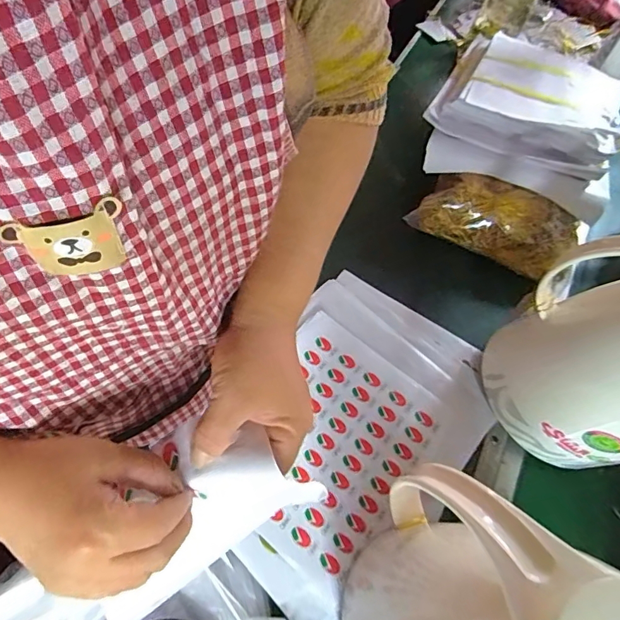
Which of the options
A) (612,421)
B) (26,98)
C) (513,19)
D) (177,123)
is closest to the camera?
(26,98)

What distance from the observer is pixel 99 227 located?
0.17 m

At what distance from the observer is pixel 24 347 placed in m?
0.20

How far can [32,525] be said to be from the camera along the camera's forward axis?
0.22m

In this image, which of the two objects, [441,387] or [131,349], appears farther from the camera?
[441,387]

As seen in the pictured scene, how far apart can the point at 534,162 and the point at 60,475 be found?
24.20 inches

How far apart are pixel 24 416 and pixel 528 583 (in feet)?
0.92

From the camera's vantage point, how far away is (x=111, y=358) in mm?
252

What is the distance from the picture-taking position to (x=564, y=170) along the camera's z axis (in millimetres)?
605

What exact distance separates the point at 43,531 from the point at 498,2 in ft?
3.15

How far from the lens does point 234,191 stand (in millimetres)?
230

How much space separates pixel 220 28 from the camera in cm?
17.6

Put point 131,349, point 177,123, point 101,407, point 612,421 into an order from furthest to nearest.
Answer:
point 612,421, point 101,407, point 131,349, point 177,123

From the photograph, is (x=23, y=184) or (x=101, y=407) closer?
(x=23, y=184)

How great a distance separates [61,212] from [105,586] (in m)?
0.21

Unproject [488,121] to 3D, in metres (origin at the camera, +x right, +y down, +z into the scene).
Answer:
(0.220, -0.245, 0.614)

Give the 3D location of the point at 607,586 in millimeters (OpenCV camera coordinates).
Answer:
(136, 129, 252)

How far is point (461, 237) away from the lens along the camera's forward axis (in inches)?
24.71

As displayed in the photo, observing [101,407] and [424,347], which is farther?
[424,347]

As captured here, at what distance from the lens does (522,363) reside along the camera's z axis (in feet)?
1.69

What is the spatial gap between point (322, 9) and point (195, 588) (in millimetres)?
459

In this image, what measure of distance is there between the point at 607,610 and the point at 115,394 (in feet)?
0.92

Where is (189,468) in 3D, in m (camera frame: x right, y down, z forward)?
(-0.080, 0.101, 0.286)
